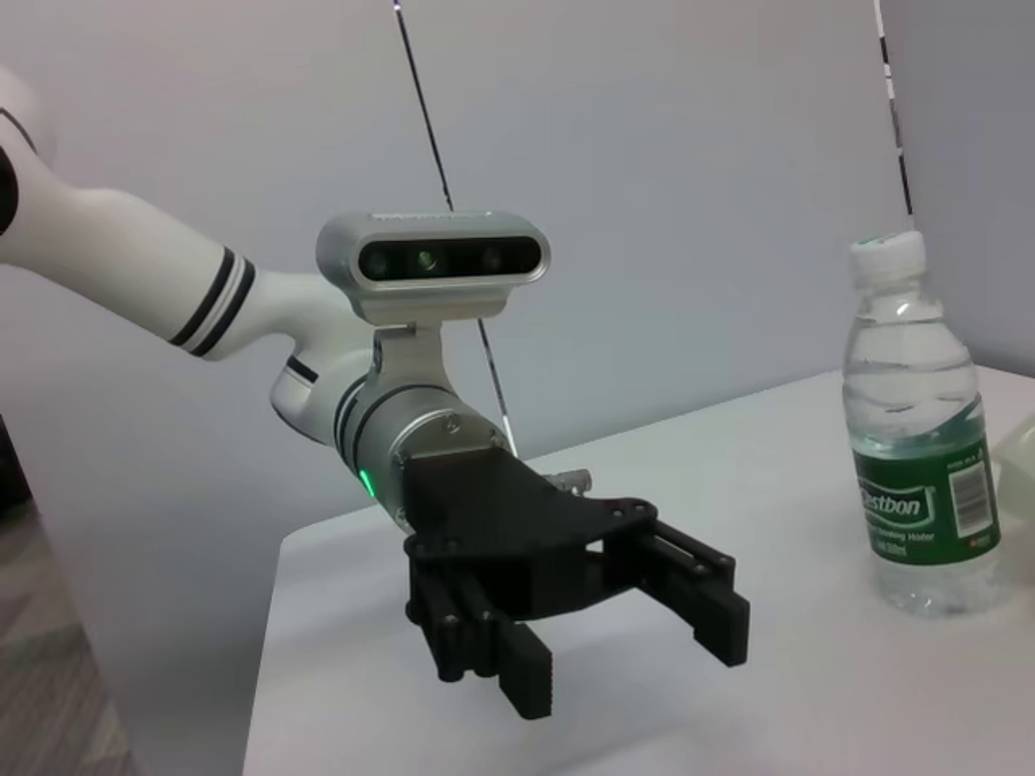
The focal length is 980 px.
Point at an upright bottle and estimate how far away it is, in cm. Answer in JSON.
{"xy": [920, 445], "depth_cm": 44.2}
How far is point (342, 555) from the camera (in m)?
0.752
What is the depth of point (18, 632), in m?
2.660
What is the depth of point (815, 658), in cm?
46.1
